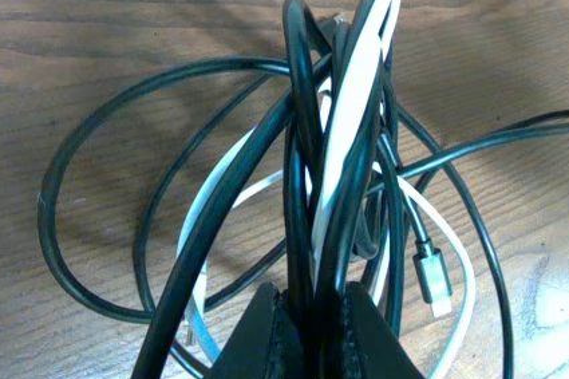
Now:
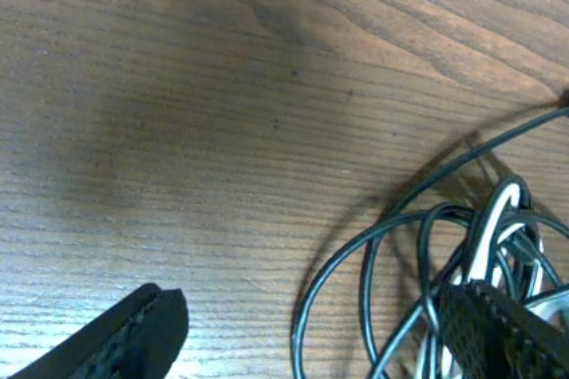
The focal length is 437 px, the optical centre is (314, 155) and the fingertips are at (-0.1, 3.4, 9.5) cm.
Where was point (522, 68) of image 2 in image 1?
[249, 25]
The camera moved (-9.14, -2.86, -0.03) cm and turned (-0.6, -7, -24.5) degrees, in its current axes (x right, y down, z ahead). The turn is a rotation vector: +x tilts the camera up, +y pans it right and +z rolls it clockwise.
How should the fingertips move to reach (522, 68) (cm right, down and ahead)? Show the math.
Match in image 1: (249, 25)
Lens distortion: small
Without the rotation = (249, 25) rotated by (0.6, 7, 24.5) degrees = (362, 16)
Parallax in x = 362 - 522 = -160 px
Pixels from centre = 362 - 314 = 48 px
Depth = (focal length * move right - pixels from centre * move ahead) / parallax = (437 * (-9.14) - 48 * (-0.03)) / (-160) = (-3994.18 - (-1.44)) / (-160) = -3992.74 / (-160) = 25.0 cm
Right of the camera ~ 12.0 cm
Down from the camera ~ -5.0 cm
Offset = (right, down, depth) - fingertips = (12.0, -5.0, 25.0) - (-0.1, 3.4, 9.5) = (12.1, -8.4, 15.5) cm
Would the fingertips close on that exact spot? no
